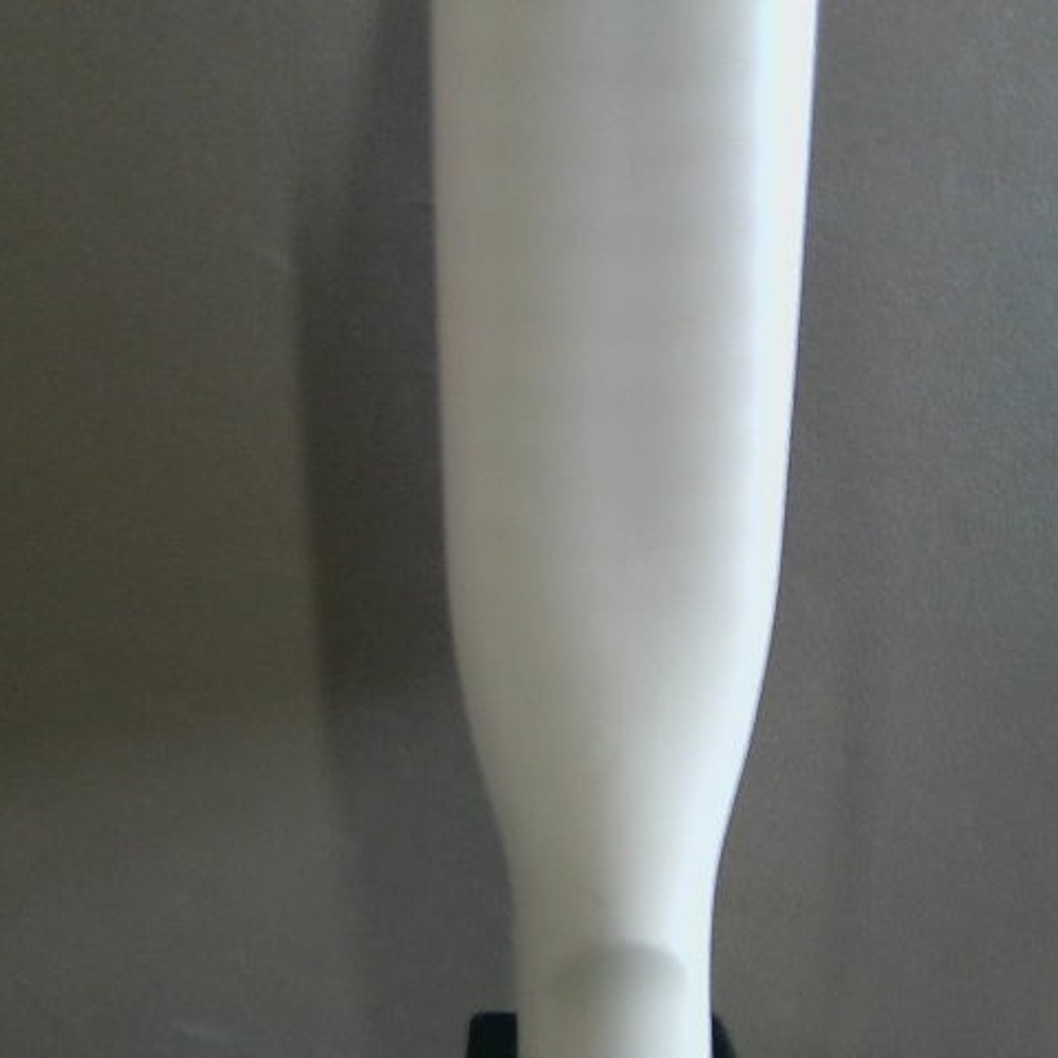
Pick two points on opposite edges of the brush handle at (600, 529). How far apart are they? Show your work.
Real size: about 3.9 cm
Edges: (448, 529), (779, 529)
Size in the image = 779 - 448 = 331 px
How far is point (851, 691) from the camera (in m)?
0.188
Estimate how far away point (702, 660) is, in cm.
11.1
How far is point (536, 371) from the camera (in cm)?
11.0
